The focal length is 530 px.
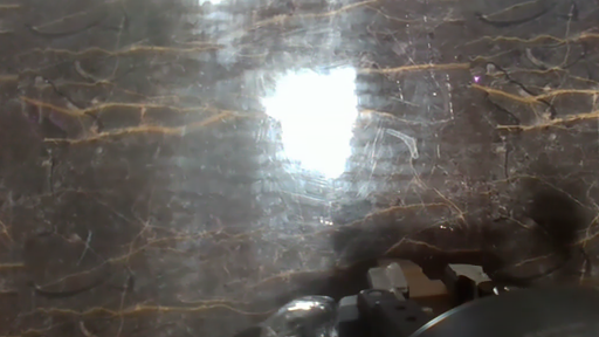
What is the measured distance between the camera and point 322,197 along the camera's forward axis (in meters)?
0.302

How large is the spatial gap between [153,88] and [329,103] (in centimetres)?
10.1

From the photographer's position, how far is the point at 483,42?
0.980ft

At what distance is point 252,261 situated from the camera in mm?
303

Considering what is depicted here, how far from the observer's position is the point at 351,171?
0.301 meters

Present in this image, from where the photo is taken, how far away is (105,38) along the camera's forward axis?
12.24 inches

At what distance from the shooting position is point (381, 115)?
30.1 cm

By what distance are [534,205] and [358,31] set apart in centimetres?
14.1

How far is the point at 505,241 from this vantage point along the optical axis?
0.968ft

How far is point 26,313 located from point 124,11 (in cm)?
17.9

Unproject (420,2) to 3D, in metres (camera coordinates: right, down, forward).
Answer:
(0.070, -0.096, 0.301)

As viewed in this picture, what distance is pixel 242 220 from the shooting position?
30.4 centimetres

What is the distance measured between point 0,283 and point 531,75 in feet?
1.061

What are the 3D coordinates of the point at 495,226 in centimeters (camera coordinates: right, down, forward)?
(11.1, 3.3, 29.6)

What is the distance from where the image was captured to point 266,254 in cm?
30.3

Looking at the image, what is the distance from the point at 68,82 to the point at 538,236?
0.923 ft

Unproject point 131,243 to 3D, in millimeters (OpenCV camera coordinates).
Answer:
(-94, 42, 307)

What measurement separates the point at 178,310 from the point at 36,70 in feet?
0.519
